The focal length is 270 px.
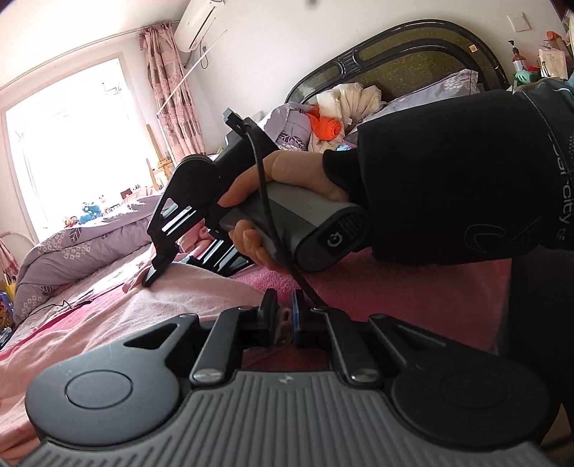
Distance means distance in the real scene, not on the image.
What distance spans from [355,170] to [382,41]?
4.528 ft

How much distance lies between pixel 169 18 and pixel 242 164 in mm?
3268

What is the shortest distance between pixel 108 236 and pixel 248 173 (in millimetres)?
1011

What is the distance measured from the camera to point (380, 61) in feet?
3.710

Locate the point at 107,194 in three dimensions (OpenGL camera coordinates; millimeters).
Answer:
(-2148, 466, -2629)

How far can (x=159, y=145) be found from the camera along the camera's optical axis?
93.28 inches

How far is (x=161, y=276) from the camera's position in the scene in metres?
0.248

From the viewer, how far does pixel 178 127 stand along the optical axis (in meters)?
2.259

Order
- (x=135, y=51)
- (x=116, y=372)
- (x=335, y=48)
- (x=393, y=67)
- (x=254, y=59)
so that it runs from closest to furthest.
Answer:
(x=116, y=372) → (x=393, y=67) → (x=335, y=48) → (x=254, y=59) → (x=135, y=51)

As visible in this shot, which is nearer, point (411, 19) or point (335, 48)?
point (411, 19)

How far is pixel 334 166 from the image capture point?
0.161 metres

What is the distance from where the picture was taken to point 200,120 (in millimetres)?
2508

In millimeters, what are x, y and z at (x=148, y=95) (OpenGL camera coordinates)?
(-1447, 1436, -2233)

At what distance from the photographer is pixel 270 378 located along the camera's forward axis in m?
0.062

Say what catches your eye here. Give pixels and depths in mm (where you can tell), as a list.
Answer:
- pink bed cover (413, 279)
- lilac quilt (72, 251): 835 mm
- black sleeve (448, 173)
- pale pink garment (172, 287)
- dark headboard (413, 58): 994 mm

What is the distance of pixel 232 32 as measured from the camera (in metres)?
1.814

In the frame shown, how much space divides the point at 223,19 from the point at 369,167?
8.513 ft

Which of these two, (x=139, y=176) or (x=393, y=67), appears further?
(x=139, y=176)
